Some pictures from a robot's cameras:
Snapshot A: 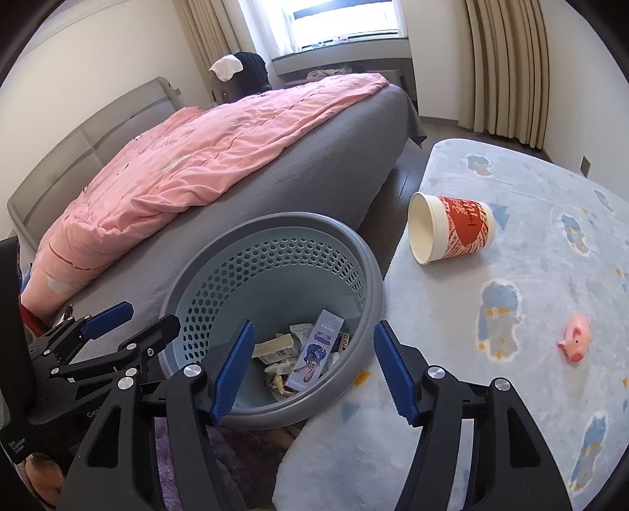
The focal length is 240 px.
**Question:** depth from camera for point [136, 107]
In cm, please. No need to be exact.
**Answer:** roughly 135 cm

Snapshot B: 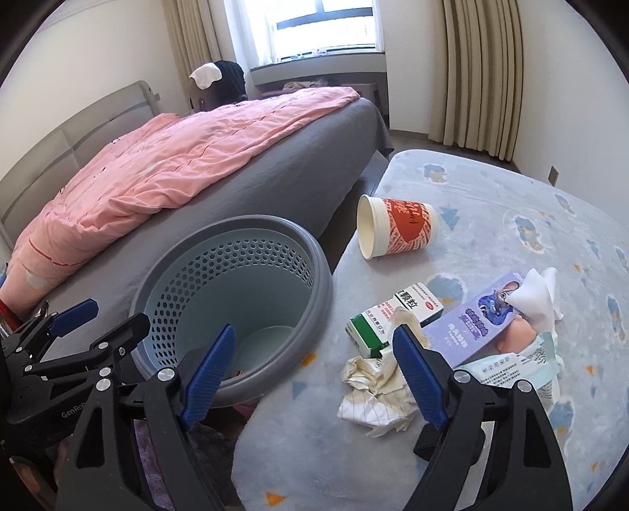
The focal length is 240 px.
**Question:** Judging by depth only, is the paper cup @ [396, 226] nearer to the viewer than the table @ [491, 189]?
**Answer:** yes

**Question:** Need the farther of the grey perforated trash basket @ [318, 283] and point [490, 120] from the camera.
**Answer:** point [490, 120]

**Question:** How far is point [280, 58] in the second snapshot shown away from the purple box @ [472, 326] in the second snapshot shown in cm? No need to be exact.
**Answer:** roughly 315 cm

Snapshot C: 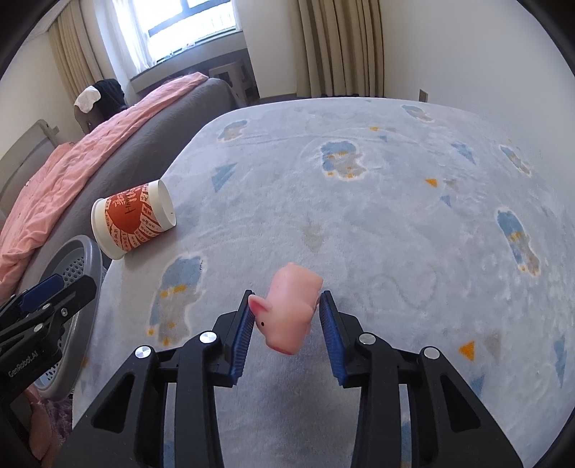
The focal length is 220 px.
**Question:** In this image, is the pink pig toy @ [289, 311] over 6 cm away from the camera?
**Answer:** yes

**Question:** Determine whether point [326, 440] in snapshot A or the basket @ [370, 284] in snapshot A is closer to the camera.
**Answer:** point [326, 440] in snapshot A

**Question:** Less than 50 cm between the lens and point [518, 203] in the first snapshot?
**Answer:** yes

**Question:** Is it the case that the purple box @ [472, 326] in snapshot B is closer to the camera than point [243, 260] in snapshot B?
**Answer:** yes

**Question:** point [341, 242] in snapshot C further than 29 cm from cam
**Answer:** no

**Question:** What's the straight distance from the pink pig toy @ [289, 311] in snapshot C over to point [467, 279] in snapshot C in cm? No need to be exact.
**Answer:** roughly 14 cm

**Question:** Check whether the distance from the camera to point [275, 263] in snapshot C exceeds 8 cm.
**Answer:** yes

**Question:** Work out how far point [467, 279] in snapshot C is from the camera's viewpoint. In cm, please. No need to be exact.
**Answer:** roughly 13 cm

